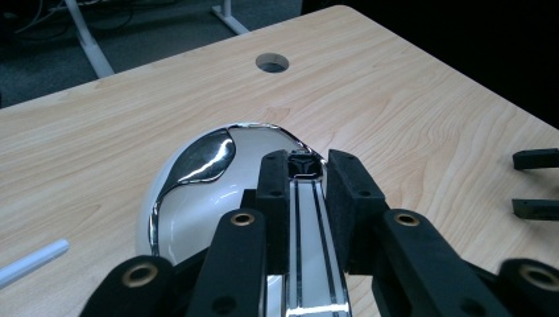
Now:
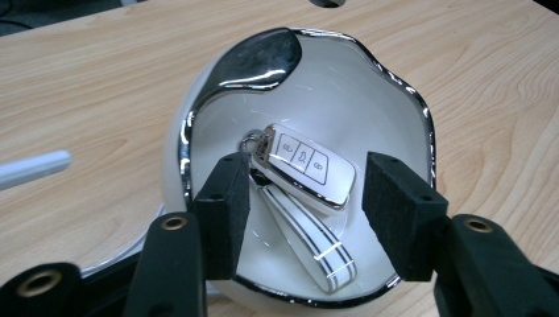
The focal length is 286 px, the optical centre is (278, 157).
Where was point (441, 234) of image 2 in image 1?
on the gripper
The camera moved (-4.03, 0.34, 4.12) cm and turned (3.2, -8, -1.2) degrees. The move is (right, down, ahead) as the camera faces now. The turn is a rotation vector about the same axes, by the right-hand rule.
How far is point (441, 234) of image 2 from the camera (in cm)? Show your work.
In image 1: it moves with the camera, so can't triangulate
Depth ~ 7.4 cm
